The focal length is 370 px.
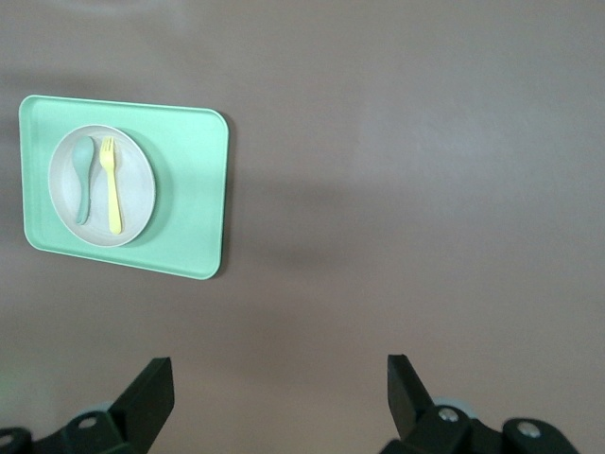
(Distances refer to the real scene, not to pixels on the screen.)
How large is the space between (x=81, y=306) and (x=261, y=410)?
1.237ft

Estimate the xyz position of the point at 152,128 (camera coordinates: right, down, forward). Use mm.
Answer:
(-239, -158, 572)

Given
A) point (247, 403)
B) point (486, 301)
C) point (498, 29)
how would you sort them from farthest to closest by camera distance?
1. point (247, 403)
2. point (486, 301)
3. point (498, 29)

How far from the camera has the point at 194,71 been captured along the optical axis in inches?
21.45

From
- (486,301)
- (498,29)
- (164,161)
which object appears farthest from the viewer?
(164,161)

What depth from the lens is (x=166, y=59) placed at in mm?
551

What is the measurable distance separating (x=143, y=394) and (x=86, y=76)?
0.628 meters

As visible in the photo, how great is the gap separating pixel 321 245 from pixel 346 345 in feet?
0.530

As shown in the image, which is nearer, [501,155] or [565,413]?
[501,155]

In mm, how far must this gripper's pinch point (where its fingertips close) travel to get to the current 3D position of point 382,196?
386

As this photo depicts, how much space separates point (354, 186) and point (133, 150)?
13.96 inches

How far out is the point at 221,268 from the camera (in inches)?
23.23

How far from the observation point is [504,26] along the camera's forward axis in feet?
1.469

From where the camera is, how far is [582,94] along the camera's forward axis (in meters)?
0.441

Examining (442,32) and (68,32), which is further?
(68,32)

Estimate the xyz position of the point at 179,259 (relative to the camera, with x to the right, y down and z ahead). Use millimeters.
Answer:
(-206, 51, 598)

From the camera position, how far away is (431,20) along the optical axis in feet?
1.523

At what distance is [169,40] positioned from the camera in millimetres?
545

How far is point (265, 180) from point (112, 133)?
0.846 feet

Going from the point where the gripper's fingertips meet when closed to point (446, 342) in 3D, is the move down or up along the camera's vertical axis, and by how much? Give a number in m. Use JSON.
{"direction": "down", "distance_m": 0.106}

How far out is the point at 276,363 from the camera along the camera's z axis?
1.957 ft

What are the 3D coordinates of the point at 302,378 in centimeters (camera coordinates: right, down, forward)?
(-0.3, 24.3, 59.1)

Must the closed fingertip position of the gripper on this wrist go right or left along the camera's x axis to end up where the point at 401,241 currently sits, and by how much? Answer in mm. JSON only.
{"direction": "right", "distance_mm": 148}

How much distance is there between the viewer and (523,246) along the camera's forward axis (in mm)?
485

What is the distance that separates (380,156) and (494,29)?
20.6 cm

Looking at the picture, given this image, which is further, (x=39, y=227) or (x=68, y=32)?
(x=39, y=227)

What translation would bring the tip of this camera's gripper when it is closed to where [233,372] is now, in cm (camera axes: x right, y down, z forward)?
(-11.1, 18.4, 45.4)
